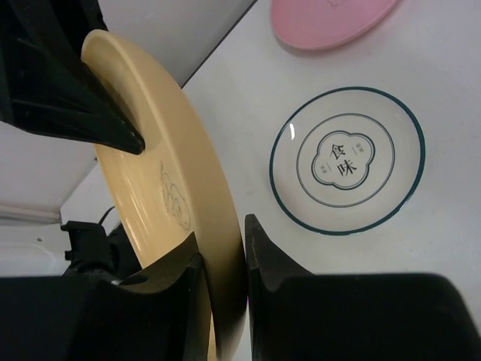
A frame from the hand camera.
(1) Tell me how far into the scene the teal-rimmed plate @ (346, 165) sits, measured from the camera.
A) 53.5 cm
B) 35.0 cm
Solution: B
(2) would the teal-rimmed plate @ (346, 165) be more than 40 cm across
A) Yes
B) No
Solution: B
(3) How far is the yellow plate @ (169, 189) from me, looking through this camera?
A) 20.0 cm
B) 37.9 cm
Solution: A
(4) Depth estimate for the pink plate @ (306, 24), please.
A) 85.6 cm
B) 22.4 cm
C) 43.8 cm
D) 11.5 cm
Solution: C
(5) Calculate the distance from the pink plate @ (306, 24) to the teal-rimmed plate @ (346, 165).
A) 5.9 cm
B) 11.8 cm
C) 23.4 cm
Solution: C
